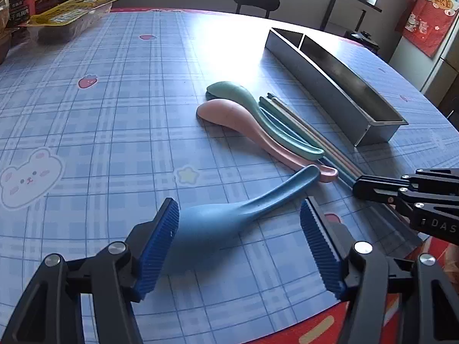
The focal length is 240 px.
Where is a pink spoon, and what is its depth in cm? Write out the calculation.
Pixel: (220, 111)
Opposite edges: (205, 102), (337, 177)
Apparent size = √((337 - 205)² + (177 - 102)²) = 152 px
True size ≈ 13.8 cm
Depth = focal length · true size / apparent size = 240 · 13.8 / 152 = 21.8 cm
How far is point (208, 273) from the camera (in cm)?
12.6
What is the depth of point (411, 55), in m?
1.465
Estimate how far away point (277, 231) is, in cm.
15.8
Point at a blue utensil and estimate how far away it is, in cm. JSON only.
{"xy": [205, 226], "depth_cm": 12.9}
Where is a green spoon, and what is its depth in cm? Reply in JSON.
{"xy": [228, 91], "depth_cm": 24.3}
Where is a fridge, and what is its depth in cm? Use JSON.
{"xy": [432, 75], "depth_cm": 131.6}
